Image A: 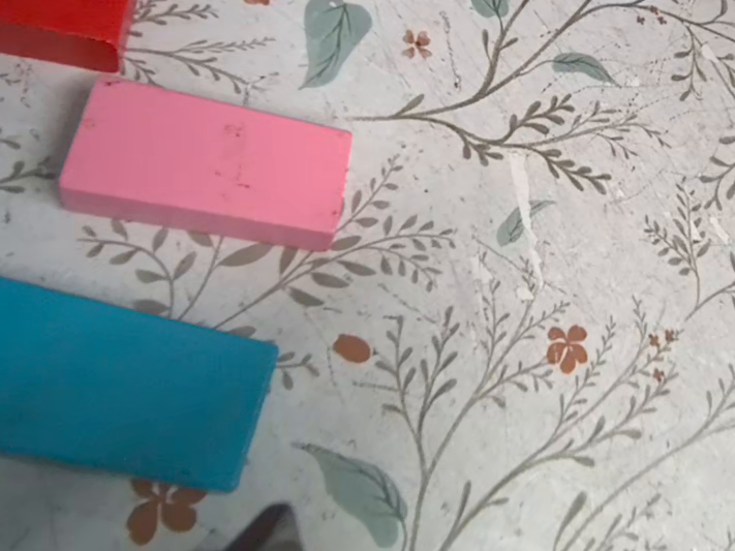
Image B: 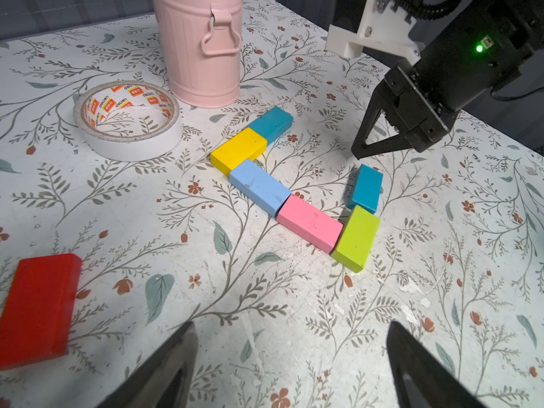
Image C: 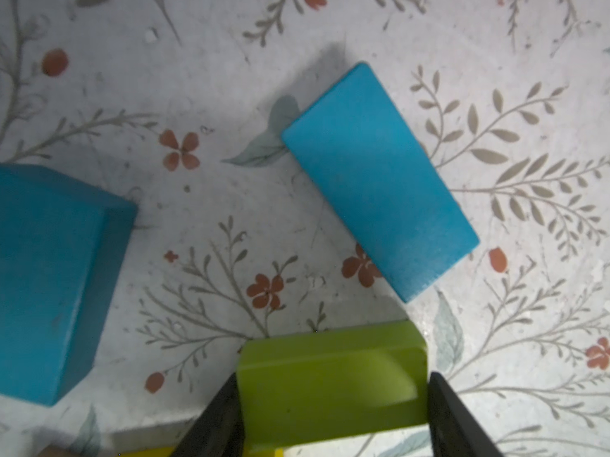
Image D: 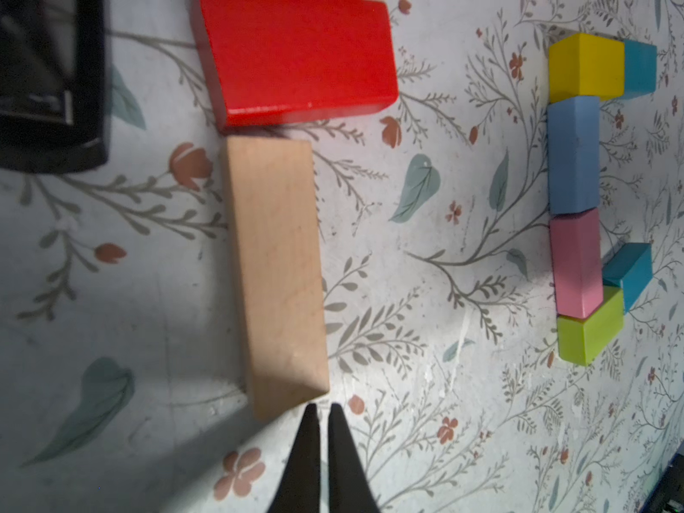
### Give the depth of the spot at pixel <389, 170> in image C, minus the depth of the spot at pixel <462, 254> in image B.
-17.0 cm

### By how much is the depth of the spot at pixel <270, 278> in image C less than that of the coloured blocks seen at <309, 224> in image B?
12.2 cm

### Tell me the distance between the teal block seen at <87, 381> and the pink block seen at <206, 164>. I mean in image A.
About 5.0 cm

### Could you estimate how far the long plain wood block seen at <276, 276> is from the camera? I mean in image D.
About 8.1 cm

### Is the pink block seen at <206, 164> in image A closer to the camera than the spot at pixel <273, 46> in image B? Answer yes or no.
Yes

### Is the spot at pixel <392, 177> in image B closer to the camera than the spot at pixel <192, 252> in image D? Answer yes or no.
No

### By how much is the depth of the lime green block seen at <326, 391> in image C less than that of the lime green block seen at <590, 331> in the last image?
11.0 cm

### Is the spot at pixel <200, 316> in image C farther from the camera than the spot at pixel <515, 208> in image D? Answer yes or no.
No

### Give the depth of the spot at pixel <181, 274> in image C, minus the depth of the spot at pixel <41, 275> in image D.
3.3 cm

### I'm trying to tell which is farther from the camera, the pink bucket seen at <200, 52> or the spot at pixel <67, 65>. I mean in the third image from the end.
The spot at pixel <67, 65>

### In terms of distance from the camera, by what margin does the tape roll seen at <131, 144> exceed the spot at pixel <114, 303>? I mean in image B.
About 5.0 cm

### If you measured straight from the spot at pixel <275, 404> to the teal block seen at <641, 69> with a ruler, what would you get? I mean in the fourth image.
About 30.0 cm

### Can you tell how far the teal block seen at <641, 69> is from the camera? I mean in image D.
About 20.9 cm

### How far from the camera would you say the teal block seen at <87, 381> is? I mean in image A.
About 16.8 cm

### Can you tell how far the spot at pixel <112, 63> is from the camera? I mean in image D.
About 6.8 cm

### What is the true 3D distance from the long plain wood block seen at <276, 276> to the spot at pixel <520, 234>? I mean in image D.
About 15.2 cm

